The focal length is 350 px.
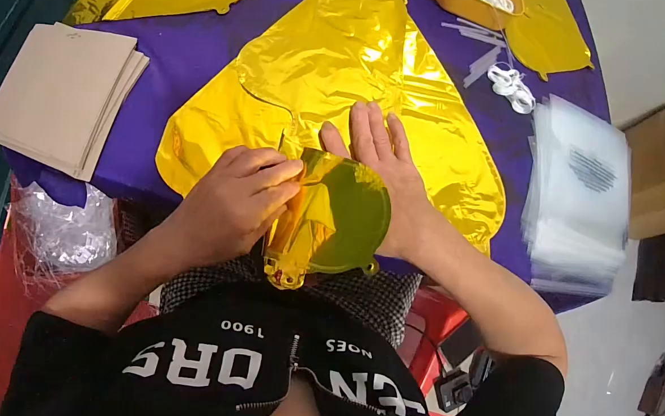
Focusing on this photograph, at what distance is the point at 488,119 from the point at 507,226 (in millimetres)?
138

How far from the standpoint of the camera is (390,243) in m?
0.32

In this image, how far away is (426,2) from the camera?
430 millimetres

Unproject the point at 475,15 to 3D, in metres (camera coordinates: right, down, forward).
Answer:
(0.214, -0.261, 0.410)

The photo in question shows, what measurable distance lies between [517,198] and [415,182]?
0.523ft

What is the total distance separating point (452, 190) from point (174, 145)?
0.32 metres

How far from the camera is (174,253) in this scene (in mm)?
282

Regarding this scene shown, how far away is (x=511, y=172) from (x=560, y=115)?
0.457ft

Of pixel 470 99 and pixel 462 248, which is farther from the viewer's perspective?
pixel 470 99

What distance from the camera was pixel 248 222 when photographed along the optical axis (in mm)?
291

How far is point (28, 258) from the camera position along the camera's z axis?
680mm

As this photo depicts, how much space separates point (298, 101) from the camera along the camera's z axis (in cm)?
37.4

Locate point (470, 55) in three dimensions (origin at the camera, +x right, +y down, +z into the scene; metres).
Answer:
(0.199, -0.203, 0.425)

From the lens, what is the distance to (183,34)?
368mm

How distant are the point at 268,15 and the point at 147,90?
0.595 ft

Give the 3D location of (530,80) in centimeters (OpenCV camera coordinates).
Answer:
(30.0, -17.2, 43.0)

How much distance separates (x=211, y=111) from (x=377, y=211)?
20.9 cm

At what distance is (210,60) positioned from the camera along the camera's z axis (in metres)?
0.37

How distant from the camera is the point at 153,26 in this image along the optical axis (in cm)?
36.3
